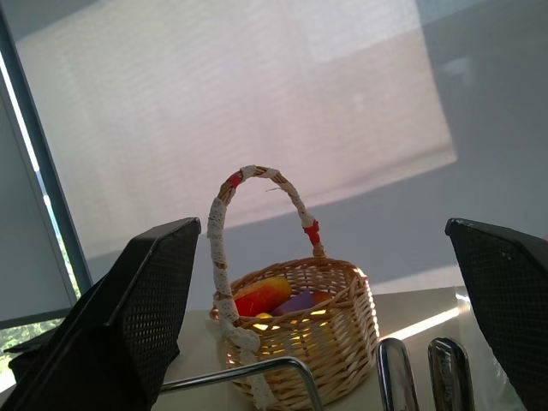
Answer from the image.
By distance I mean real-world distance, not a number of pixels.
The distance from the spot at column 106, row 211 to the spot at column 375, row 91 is 853 mm.
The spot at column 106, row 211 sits 1056 mm from the camera.
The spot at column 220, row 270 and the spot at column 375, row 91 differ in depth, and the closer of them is the spot at column 220, row 270.
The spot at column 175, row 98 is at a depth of 900 mm.
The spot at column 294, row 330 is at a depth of 333 mm.
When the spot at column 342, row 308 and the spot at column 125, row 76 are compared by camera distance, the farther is the spot at column 125, row 76.
